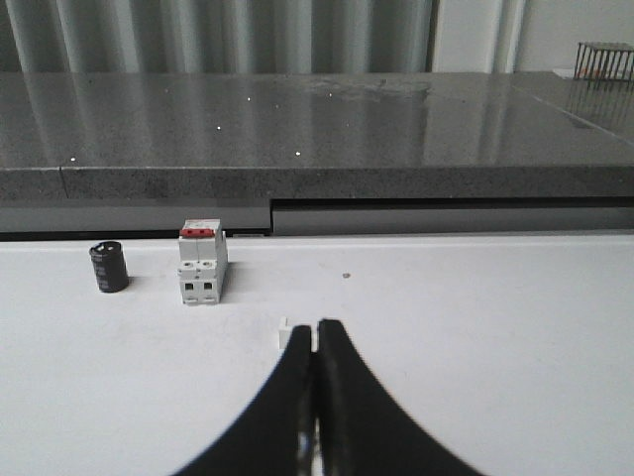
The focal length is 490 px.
Query: At what distance from the camera does the point at x=23, y=190 appear?
Result: 55.1cm
Query: Could you check if the point at x=514, y=79 is closer to the camera than 50cm?
Result: no
Query: Give the depth of the point at x=437, y=34 relative to the camera.
Result: 103.5cm
Query: Find out if the point at x=438, y=75 is farther than 200cm from the camera
Result: no
Query: What's the distance from my viewpoint to the point at x=43, y=404?
Result: 37.4cm
Query: i need the depth for the point at x=412, y=240
Result: 60.2cm
Query: Where along the depth axis is the point at x=247, y=30, counting from the camera?
Result: 96.5cm
